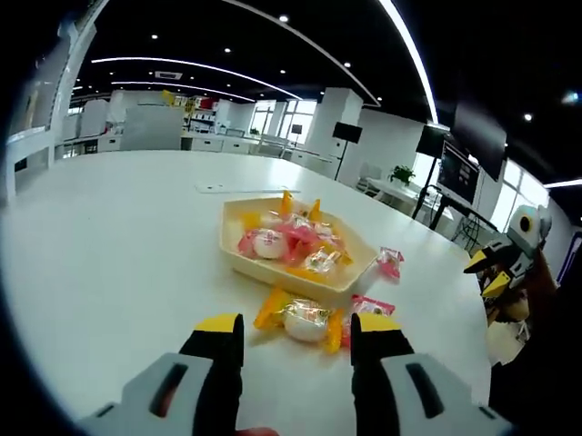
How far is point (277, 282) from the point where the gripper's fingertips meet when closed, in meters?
0.044

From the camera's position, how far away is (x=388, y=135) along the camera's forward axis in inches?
164.83

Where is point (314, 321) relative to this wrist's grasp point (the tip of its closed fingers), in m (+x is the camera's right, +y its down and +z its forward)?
(0.016, 0.024, 0.005)

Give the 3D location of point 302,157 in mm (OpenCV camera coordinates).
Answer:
(94, -1066, 3070)

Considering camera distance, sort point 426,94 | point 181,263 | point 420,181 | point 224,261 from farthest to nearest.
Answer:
point 420,181, point 426,94, point 224,261, point 181,263

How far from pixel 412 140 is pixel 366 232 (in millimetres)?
4842

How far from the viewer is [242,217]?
0.271m

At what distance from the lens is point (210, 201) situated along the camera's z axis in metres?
0.331

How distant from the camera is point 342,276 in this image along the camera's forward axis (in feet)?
0.638

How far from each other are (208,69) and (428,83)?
5.360m

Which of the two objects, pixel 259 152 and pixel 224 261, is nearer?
pixel 224 261

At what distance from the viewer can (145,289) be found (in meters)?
0.122

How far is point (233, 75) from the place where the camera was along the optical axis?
419.1cm

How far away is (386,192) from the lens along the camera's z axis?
6.788ft

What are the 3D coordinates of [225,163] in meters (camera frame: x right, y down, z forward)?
(-0.276, -0.229, 0.689)

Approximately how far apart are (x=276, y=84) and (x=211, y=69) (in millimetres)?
2011

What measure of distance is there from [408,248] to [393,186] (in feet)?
7.172

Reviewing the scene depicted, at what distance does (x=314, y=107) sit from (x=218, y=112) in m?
3.268

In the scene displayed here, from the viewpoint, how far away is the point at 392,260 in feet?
0.861

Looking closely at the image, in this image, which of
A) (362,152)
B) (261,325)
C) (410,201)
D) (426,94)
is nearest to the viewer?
(261,325)

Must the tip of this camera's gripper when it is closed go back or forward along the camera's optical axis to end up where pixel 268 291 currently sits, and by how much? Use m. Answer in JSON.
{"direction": "forward", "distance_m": 0.051}

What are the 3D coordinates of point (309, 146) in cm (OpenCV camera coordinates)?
(31.1, -180.5, 437.0)

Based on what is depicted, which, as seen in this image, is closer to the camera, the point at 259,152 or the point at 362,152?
the point at 259,152

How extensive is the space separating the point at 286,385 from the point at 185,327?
3.30 inches

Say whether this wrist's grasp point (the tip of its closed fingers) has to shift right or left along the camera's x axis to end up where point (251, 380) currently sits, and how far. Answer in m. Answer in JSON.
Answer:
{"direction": "left", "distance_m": 0.027}

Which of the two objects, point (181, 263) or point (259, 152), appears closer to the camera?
point (181, 263)

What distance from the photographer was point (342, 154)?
3.862 metres
